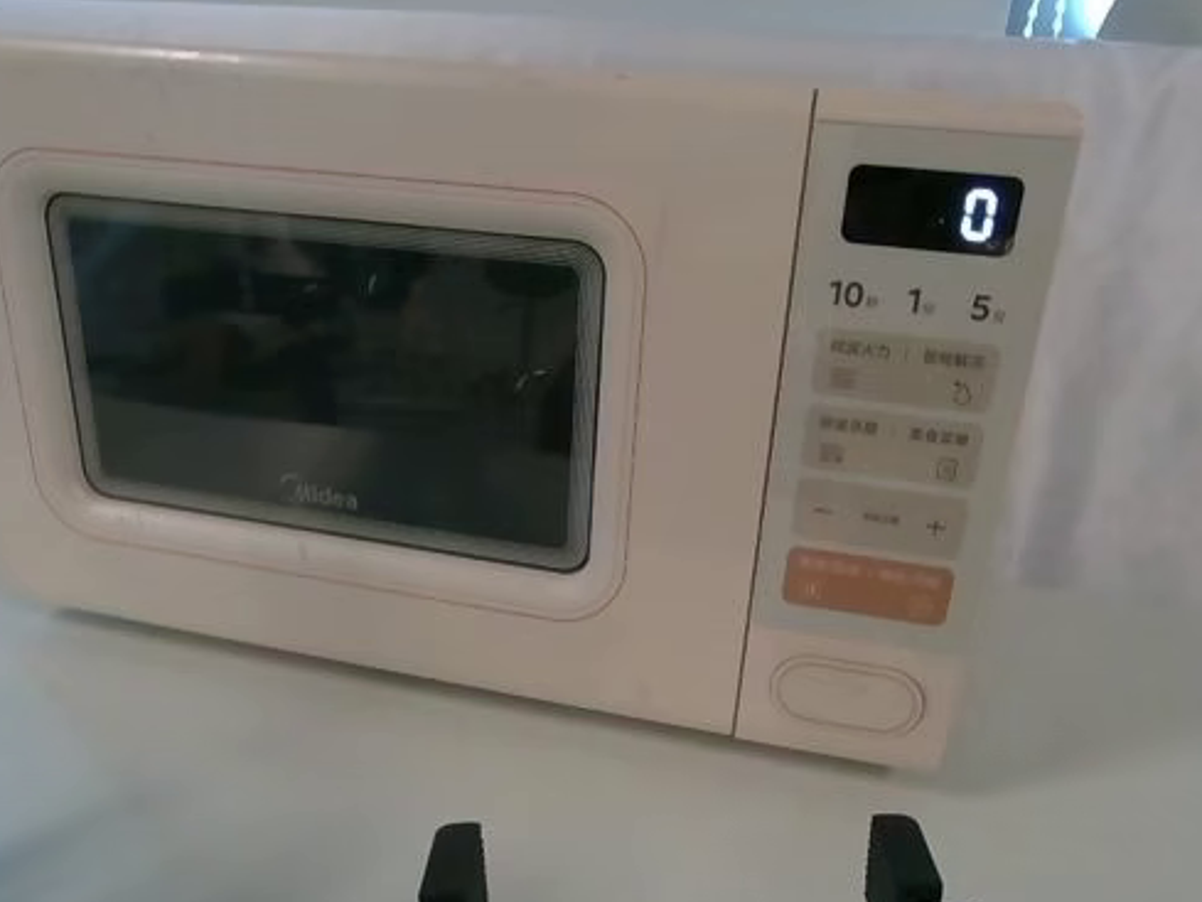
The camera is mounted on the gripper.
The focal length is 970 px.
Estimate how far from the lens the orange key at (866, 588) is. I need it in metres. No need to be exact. Somewhere near 0.35 metres.
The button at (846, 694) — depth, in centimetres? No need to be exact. Looks like 36 centimetres.
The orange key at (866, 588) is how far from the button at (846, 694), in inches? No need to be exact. Estimated: 2 inches.
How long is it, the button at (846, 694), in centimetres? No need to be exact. It's about 6 centimetres long.
